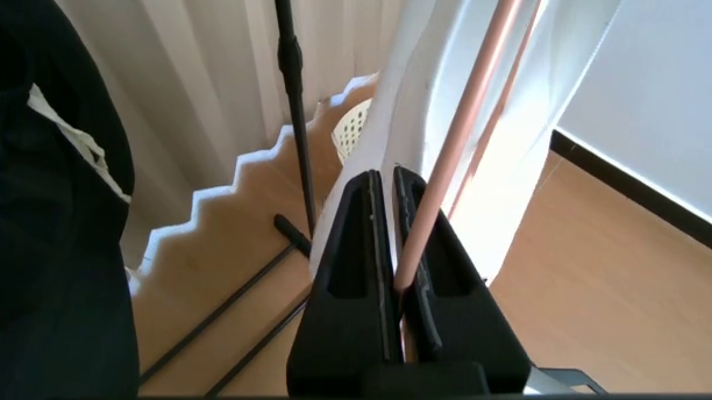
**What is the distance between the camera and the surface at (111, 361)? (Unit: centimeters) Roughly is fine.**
41 cm

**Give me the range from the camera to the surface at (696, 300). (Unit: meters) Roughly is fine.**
1.18 m

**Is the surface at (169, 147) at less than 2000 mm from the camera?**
yep

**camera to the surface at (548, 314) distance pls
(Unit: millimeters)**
1156 mm

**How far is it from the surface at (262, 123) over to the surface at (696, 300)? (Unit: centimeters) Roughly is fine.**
150 cm

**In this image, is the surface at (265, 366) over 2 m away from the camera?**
nope

